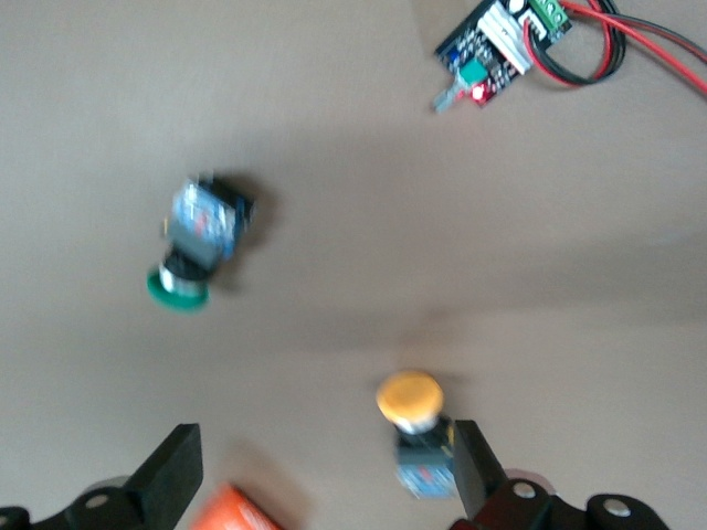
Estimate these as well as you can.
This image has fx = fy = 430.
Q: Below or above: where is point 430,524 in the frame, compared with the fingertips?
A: Below.
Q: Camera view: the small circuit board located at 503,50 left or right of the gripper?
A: Right.
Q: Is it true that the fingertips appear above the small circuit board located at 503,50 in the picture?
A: No.
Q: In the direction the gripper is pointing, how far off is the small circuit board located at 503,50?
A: 39 mm.
